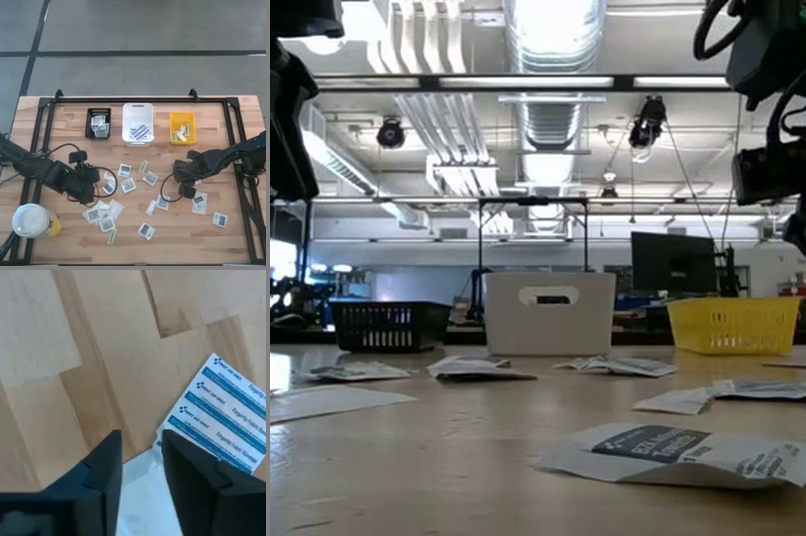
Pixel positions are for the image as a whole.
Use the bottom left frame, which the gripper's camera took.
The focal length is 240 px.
- Would you say the blue-striped packet at x=229, y=414 is less than 9 cm from the gripper's fingertips? Answer in JSON.
- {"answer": true}
